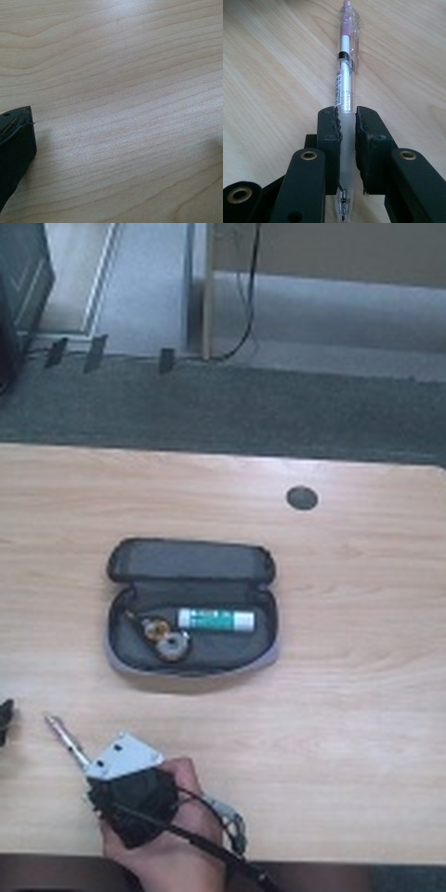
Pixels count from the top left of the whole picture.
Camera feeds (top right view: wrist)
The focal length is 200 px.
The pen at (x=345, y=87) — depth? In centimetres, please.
11.4

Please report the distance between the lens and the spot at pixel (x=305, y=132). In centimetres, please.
11.7

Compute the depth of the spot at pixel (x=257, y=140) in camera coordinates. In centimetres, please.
11.6

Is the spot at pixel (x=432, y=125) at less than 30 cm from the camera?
yes

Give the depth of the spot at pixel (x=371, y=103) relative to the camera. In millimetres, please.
124

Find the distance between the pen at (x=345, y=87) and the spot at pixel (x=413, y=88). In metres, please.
0.045

